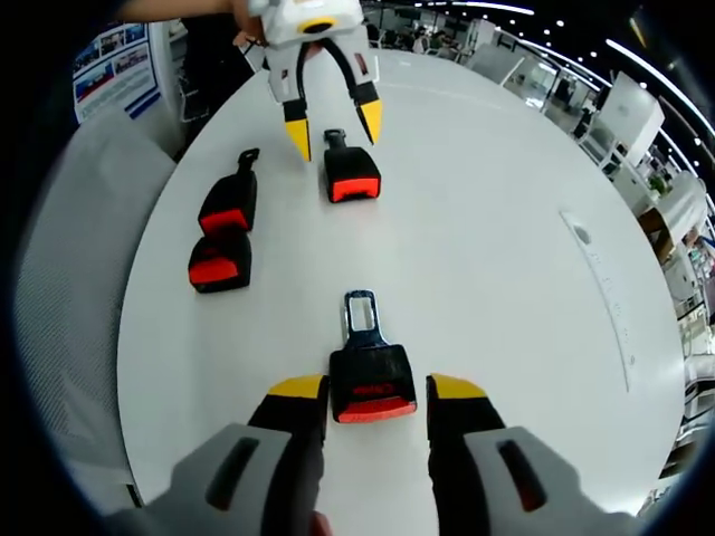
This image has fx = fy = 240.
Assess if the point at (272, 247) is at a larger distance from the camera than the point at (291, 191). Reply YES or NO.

NO

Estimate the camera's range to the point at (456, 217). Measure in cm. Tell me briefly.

Somewhere near 22.5 cm.

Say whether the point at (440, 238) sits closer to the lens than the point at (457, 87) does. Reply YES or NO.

YES

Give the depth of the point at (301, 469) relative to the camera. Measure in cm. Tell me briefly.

Roughly 5.1 cm.

